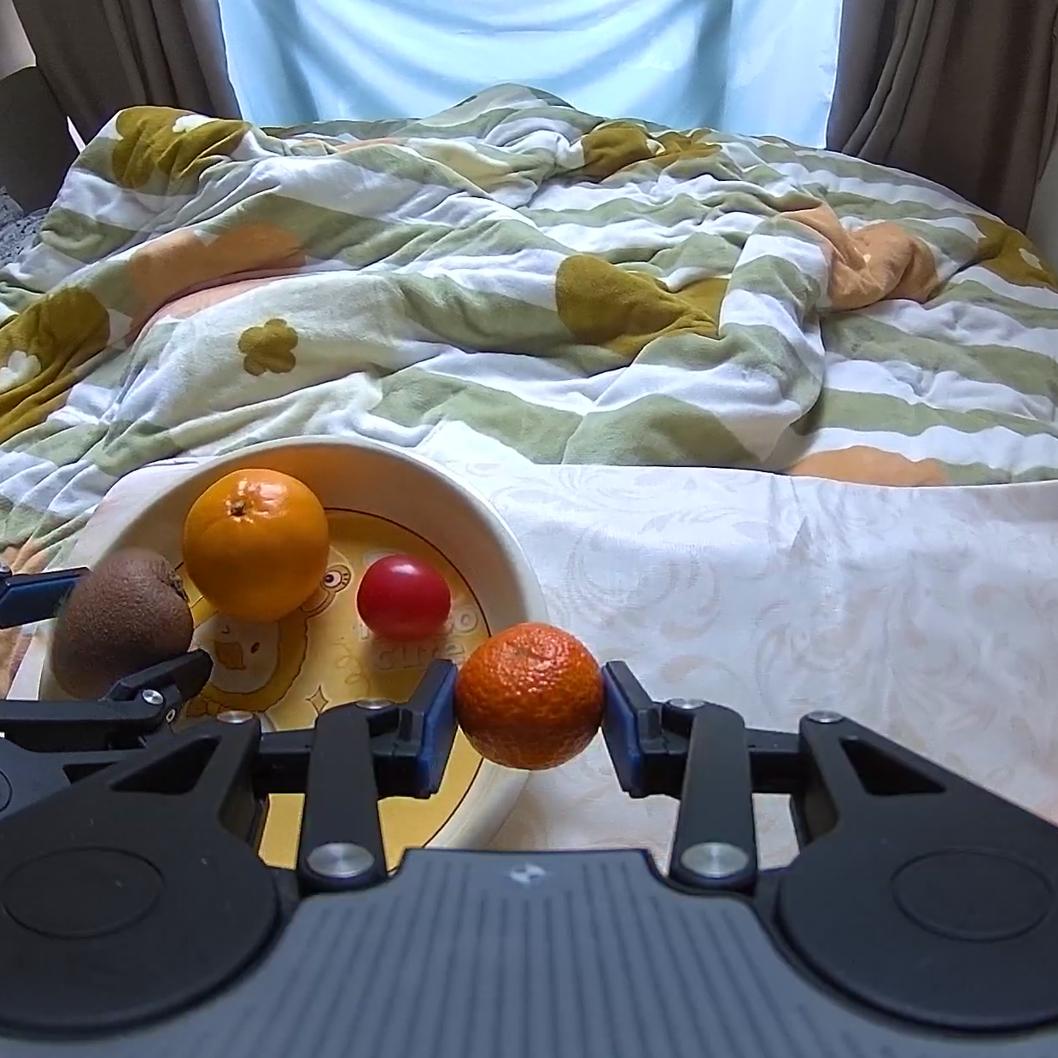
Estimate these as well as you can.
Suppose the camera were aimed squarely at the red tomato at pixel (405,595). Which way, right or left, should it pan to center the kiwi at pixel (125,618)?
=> left
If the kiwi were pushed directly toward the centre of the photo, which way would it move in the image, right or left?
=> right
